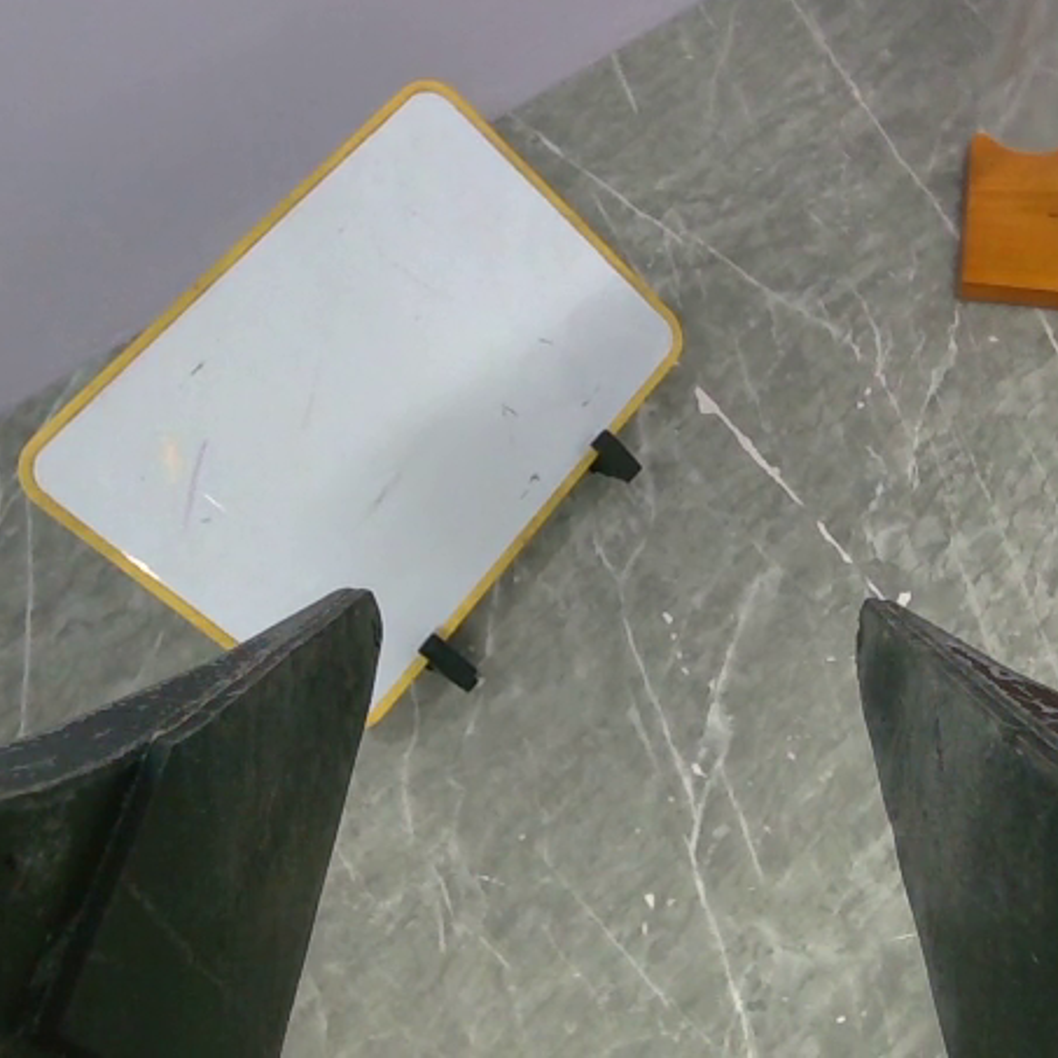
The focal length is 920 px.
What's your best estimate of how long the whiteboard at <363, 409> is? 11.7 in.
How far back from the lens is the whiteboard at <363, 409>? 18.7 in.
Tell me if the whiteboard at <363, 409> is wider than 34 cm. No.
